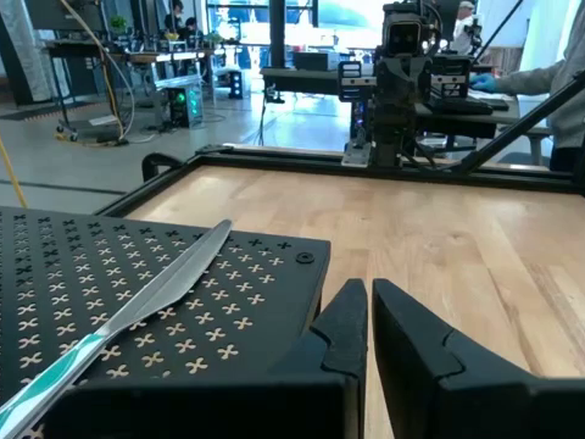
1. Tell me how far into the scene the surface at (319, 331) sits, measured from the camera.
2.9 inches
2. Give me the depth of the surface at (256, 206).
24.2 inches
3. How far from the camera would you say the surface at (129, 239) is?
8.7 inches
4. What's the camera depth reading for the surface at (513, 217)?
22.7 inches
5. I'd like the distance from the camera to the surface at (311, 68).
48.2 inches
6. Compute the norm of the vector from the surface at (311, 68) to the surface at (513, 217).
33.2 inches
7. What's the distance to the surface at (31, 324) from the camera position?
6.2 inches
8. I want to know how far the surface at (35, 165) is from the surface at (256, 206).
149.8 inches
